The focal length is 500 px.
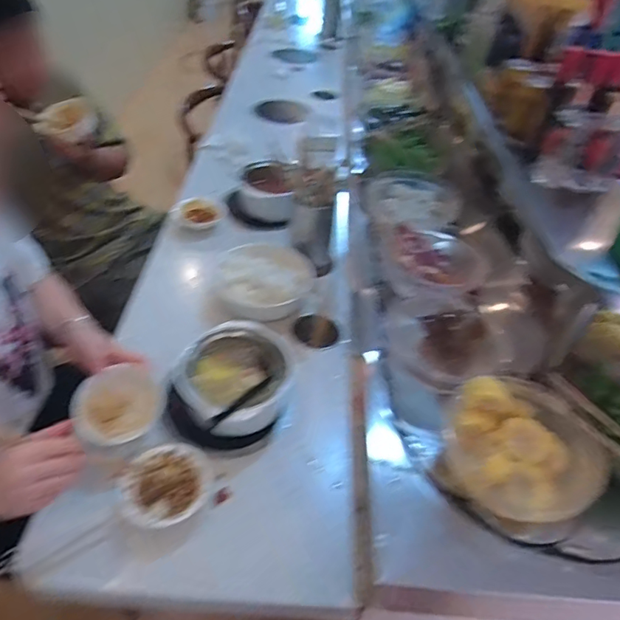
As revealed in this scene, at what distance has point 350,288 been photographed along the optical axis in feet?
3.53

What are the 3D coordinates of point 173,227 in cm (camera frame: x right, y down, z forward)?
(-31.4, -18.9, 115.5)

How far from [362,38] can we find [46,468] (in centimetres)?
244.8

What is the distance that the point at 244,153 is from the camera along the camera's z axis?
143.7cm

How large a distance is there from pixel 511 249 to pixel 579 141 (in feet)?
1.34

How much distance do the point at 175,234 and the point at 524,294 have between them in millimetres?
762

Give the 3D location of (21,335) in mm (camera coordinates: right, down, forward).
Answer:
(-460, 41, 802)

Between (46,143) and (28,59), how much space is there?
0.18 meters

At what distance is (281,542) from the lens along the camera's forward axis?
2.402 ft

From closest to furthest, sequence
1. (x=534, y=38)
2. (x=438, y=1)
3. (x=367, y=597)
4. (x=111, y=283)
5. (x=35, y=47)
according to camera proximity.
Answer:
(x=367, y=597) < (x=534, y=38) < (x=35, y=47) < (x=111, y=283) < (x=438, y=1)

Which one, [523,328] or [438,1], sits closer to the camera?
[523,328]

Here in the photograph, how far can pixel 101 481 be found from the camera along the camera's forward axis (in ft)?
2.28

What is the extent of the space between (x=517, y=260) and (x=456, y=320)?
1.217 feet

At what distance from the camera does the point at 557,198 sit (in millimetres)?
770

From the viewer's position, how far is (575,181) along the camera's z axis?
76.1 cm

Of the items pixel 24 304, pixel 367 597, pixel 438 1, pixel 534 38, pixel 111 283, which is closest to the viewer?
pixel 367 597

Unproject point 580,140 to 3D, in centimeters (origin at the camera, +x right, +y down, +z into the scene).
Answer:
(39.0, -24.4, 72.5)

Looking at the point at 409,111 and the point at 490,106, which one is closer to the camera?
the point at 490,106

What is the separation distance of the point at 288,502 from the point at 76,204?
3.002 feet

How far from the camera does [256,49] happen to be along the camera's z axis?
7.773 ft

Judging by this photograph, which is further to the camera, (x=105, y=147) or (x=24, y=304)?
(x=105, y=147)

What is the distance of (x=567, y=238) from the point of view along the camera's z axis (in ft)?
2.60

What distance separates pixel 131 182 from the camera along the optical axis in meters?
2.60
